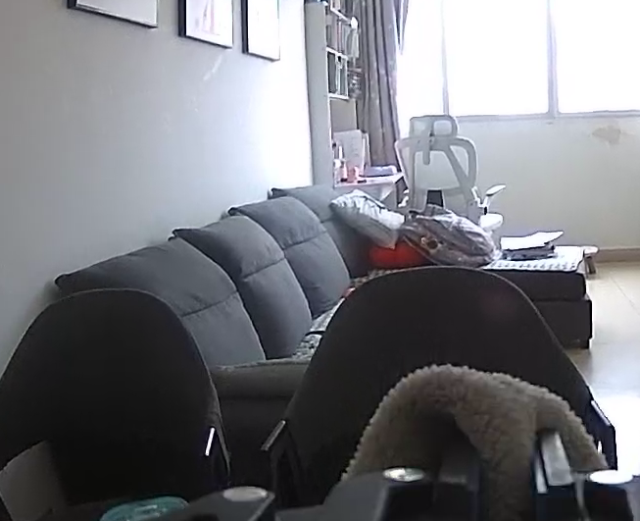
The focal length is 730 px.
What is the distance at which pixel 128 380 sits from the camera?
115.9 centimetres

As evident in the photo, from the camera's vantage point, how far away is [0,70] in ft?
4.296

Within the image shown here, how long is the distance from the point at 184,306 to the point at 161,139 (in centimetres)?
62.2

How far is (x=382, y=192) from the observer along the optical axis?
13.368 feet

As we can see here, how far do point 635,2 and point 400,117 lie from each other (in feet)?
5.480

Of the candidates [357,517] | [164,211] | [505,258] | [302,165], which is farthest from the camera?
[302,165]

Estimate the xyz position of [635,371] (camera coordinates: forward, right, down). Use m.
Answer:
(2.586, 1.201, 0.432)

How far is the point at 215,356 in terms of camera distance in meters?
1.691

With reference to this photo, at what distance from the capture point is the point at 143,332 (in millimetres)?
1176

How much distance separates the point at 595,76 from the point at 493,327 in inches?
144.46

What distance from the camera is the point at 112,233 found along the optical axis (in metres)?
1.789

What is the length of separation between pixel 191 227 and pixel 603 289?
8.109 feet

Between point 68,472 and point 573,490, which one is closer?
point 573,490

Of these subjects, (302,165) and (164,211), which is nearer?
(164,211)

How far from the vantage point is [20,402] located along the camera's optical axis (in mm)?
1168

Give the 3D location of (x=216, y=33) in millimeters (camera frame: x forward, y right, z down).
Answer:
(2469, -392, -784)

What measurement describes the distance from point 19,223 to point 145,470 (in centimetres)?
56.3

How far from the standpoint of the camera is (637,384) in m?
2.467

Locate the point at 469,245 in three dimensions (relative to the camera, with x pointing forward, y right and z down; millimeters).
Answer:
(3084, 643, -65)

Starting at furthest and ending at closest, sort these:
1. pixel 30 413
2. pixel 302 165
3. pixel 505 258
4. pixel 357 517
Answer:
pixel 302 165
pixel 505 258
pixel 30 413
pixel 357 517

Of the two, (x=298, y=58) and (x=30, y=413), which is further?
(x=298, y=58)

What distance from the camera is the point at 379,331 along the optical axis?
1.115 meters

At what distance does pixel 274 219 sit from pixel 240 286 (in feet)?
2.286
